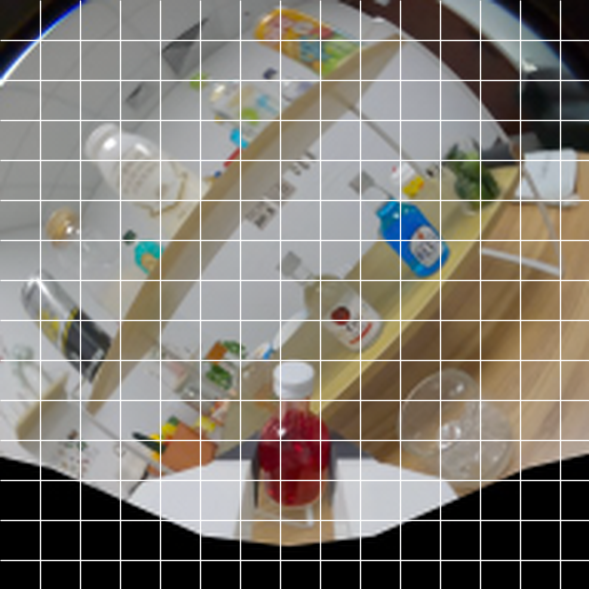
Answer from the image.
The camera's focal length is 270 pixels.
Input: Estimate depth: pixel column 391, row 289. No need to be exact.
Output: About 0.25 m
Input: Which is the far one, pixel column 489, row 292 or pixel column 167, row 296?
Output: Pixel column 489, row 292
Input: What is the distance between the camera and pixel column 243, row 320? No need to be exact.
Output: About 2.11 m
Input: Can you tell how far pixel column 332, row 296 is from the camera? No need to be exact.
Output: About 0.20 m
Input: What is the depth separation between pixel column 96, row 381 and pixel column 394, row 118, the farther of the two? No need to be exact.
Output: About 1.59 m
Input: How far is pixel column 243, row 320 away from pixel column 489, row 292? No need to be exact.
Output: About 1.93 m
